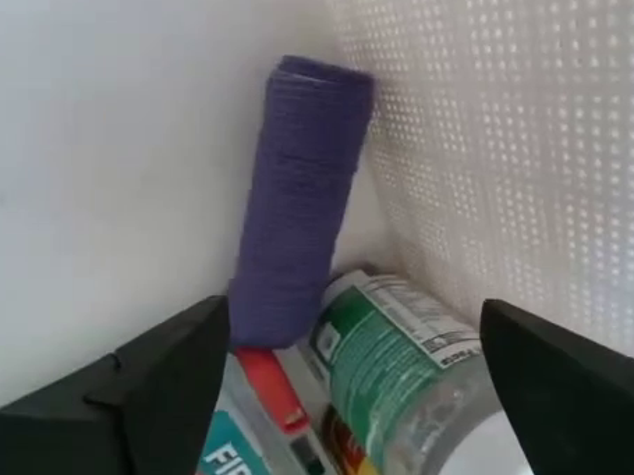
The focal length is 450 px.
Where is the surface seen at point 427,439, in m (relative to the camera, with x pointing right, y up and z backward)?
(0.035, -0.065, -0.143)

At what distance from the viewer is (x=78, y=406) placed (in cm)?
5.7

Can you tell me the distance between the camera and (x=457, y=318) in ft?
0.59

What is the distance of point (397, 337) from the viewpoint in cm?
17.3

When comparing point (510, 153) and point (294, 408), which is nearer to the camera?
point (510, 153)

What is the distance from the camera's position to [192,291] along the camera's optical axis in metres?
0.19

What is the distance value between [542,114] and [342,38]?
88 millimetres

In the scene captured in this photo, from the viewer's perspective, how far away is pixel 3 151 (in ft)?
0.47

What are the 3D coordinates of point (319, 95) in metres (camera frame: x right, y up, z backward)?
(0.001, 0.046, -0.147)

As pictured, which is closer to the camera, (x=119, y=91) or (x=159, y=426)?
(x=159, y=426)

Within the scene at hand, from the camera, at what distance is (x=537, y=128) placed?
11.8 cm

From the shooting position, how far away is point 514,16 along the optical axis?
0.368 feet

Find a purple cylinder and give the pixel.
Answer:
(293, 198)

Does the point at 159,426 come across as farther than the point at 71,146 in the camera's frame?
No

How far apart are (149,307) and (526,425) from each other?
0.14 m

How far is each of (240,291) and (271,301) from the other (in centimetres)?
1.2

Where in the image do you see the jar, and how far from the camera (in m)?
(408,365), 0.162 m

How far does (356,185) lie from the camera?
198 millimetres

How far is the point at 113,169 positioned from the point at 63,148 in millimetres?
16
